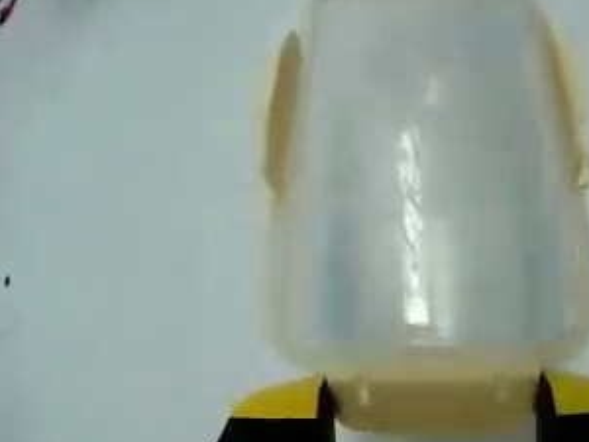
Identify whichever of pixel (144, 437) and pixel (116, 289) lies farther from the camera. Pixel (116, 289).
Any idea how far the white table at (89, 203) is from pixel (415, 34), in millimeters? Around 281 millimeters.
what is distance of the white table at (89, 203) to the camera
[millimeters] Around 322 millimeters.
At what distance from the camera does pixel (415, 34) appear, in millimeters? Around 210 millimeters.
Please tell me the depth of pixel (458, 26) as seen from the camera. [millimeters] Around 203 millimeters.
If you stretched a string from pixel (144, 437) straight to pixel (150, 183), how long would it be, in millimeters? Around 176 millimeters.
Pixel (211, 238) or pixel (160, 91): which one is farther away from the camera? Pixel (160, 91).
